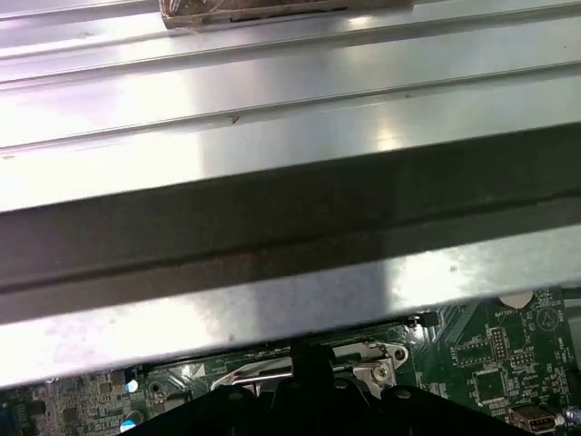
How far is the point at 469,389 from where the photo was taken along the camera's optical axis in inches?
7.51

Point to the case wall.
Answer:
(290, 227)

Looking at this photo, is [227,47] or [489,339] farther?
[227,47]

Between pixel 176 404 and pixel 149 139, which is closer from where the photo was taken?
pixel 176 404

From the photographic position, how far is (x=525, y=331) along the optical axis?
195 millimetres

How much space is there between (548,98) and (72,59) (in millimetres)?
295

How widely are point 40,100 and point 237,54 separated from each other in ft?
0.382

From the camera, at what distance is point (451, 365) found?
191 millimetres

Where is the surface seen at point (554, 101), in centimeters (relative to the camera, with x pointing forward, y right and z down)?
(22.8, 17.0, -7.8)

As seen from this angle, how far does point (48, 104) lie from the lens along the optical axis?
204mm

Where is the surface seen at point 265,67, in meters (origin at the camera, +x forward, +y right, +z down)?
(0.215, -0.014, -0.093)

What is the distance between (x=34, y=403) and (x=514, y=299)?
25.3cm

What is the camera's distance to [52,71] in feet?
0.677

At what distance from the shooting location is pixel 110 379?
7.16 inches

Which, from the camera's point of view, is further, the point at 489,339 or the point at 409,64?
the point at 409,64

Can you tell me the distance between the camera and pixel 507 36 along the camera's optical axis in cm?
22.7

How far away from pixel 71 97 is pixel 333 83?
0.504ft

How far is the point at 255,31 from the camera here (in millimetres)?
218
